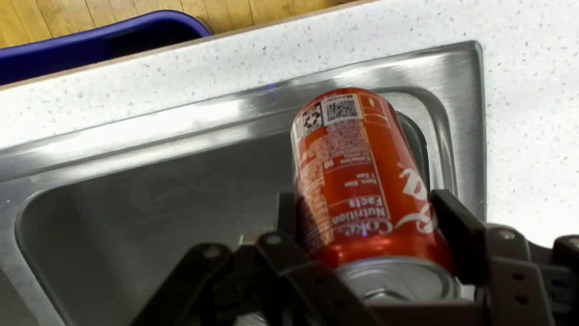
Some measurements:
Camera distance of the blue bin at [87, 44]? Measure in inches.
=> 28.7
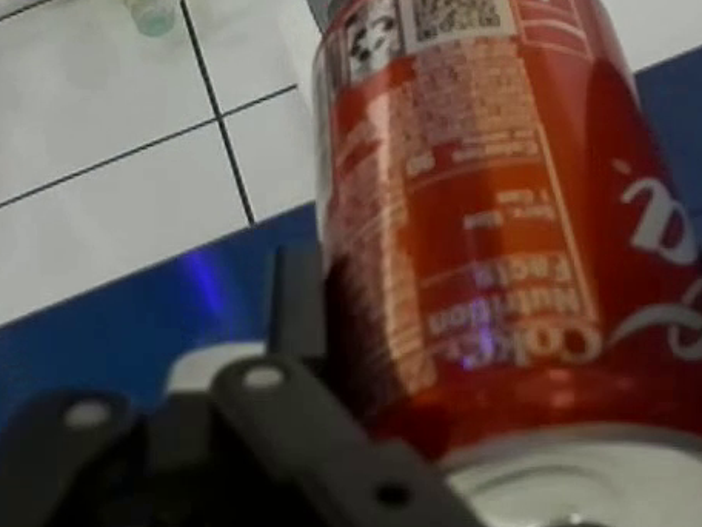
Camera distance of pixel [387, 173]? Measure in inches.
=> 6.3
